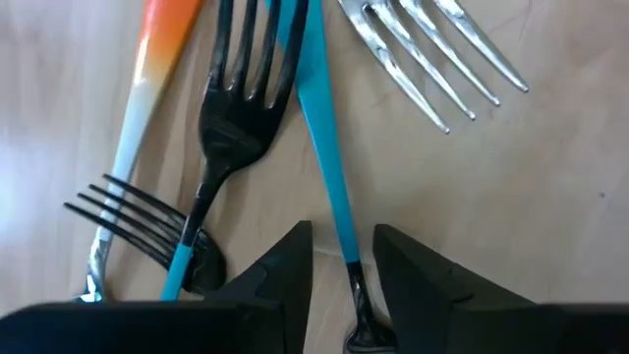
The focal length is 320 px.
1. My fingers vs the slim teal handle located at (319, 128): how far apart, left to right? Reply in plain English.
Something like 0.009m left.
2. how much left or right till im lined up with the dark fork located at (236, 108)
Reply in plain English.
About 0.034m left.
3. For alignment with the slim teal handle located at (319, 128), how much vertical motion in the tool frame does the gripper need? Reply in plain English.
Around 0.038m up, I think.
4. What's the vertical misalignment between the gripper heading and the orange-and-white handle located at (147, 80), seen in the wrist cam? Reply in plain English.
Just 0.051m up.
5. How much left-right adjustment before the fingers are lined up with the orange-and-white handle located at (147, 80)? Reply in plain English.
It comes to 0.061m left.
6. In the gripper frame, what's the up/down move from the current aim to the dark fork located at (236, 108)? Reply in plain English.
Offset is 0.043m up.
